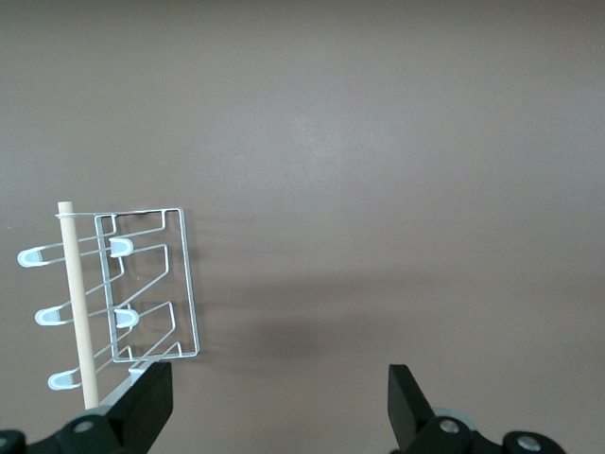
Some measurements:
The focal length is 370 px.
The depth at the spot at pixel (17,357) is 576 mm.
From the viewpoint of this photo, the spot at pixel (146,175) is 546 mm away.
The distance from the camera to the spot at pixel (384,36) is 520 mm.
The image puts the spot at pixel (276,400) at a depth of 571 mm.
The straight-line distance between the spot at pixel (509,179) and the spot at pixel (17,357) is 805 mm.
The depth at the spot at pixel (456,60) is 520 mm.
